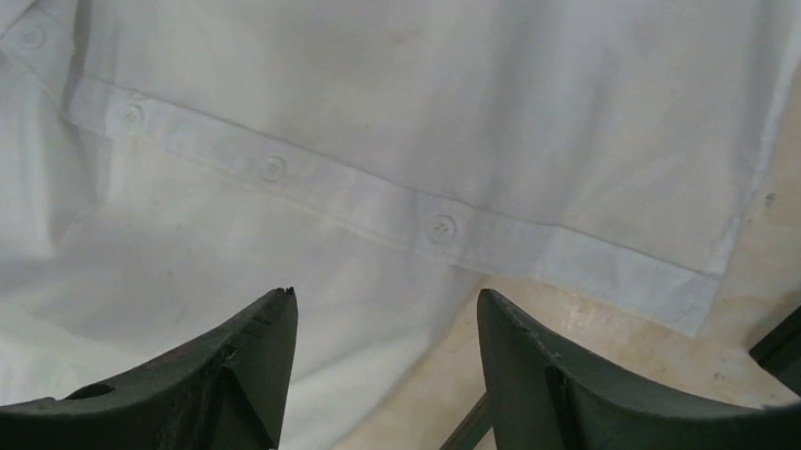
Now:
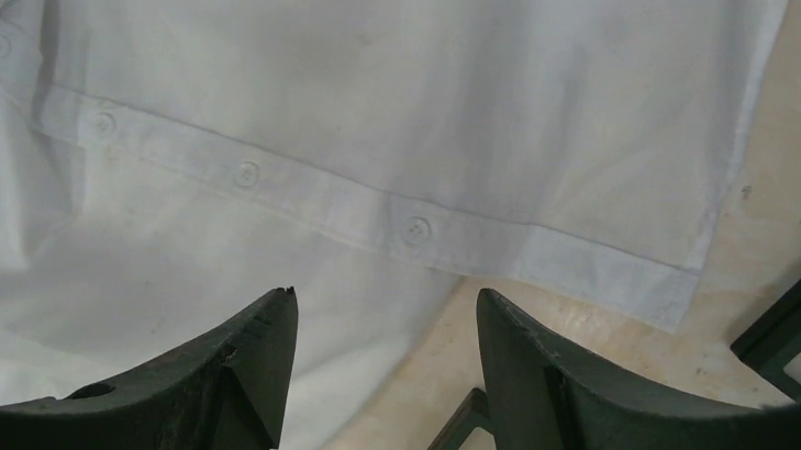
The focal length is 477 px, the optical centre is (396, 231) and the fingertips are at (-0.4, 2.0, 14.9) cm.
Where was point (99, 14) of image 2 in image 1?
[132, 7]
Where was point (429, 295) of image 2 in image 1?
[451, 293]
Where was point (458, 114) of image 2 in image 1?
[486, 114]
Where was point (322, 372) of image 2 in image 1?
[343, 366]
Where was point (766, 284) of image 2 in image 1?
[787, 291]
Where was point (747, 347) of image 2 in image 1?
[767, 352]
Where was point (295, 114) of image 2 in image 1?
[323, 110]
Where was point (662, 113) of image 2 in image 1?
[688, 118]
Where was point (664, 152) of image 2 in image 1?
[689, 157]
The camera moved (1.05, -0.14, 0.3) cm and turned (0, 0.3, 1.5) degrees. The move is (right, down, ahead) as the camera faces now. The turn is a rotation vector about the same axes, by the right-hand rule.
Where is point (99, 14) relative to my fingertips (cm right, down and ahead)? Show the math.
In image 1: (132, 7)
Lens distortion: small
With the camera's turn undone = (132, 7) rotated by (0, -0.3, -1.5) degrees = (123, 13)
Parallax in x = 123 - 99 = 24 px
Pixels from centre = 123 - 396 = -273 px
Depth = (focal length · move right - pixels from centre · move ahead) / parallax = (477 · 1.05 - (-273) · 0.3) / 24 = (500.85 - (-81.9)) / 24 = 582.75 / 24 = 24.3 cm
Right of the camera ≈ -15.3 cm
Down from the camera ≈ -11.2 cm
Offset = (right, down, depth) - fingertips = (-15.3, -11.2, 24.3) - (-0.4, 2.0, 14.9) = (-14.9, -13.2, 9.4) cm
Between the fingers? no
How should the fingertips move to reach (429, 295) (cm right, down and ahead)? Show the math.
In image 1: (451, 293)
Lens distortion: small
With the camera's turn undone = (451, 293) rotated by (0, -0.3, -1.5) degrees = (450, 292)
Parallax in x = 450 - 429 = 21 px
Pixels from centre = 450 - 396 = 54 px
Depth = (focal length · move right - pixels from centre · move ahead) / parallax = (477 · 1.05 - 54 · 0.3) / 21 = (500.85 - 16.2) / 21 = 484.65 / 21 = 23.1 cm
Right of the camera = (x - centre x) · depth / focal length = (429 - 396) · 23.1 / 477 = 1.6 cm
Down from the camera = (y - centre y) · depth / focal length = (295 - 231) · 23.1 / 477 = 3.1 cm
Offset = (right, down, depth) - fingertips = (1.6, 3.1, 23.1) - (-0.4, 2.0, 14.9) = (2.0, 1.1, 8.2) cm
Between the fingers? no
